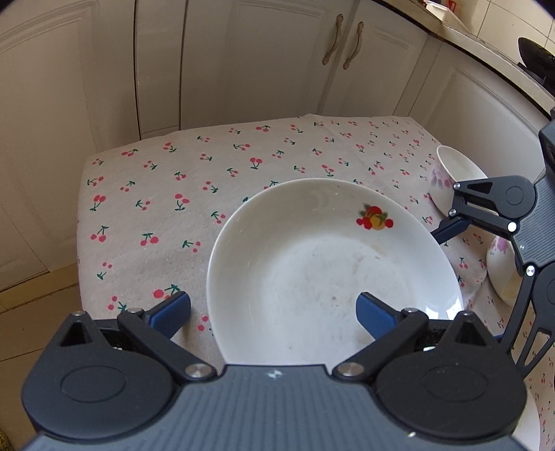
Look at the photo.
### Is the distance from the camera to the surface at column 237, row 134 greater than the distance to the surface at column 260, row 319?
Yes

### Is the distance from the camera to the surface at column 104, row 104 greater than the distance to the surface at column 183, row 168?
Yes

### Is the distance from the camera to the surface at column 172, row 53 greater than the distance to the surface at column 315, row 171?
Yes

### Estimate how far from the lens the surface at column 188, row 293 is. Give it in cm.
Approximately 15.5 cm

